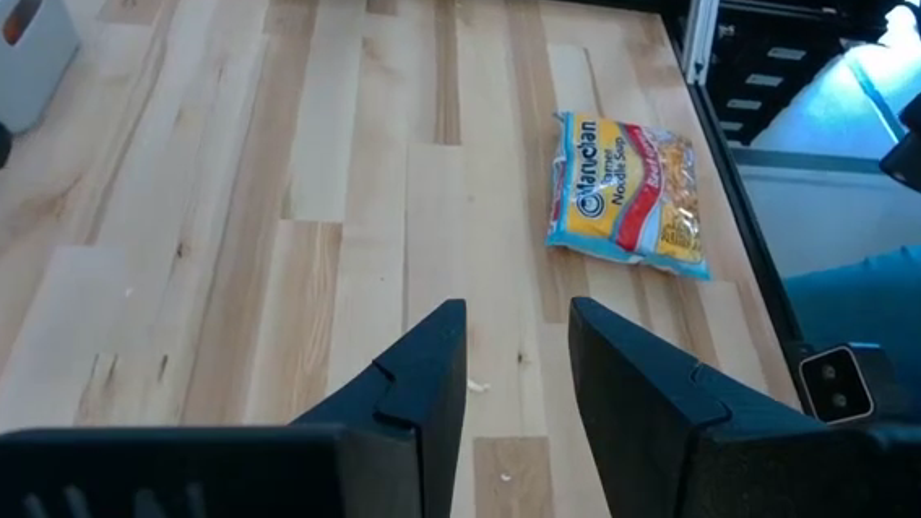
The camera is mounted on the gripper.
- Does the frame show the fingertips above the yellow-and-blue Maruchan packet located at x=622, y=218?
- no
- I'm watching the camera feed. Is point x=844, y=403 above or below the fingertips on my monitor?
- below
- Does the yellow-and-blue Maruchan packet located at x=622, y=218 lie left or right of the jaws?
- right
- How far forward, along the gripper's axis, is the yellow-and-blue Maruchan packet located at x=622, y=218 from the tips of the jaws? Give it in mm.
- 260 mm
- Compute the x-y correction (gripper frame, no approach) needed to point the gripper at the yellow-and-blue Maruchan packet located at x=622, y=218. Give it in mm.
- right by 99 mm, then down by 64 mm
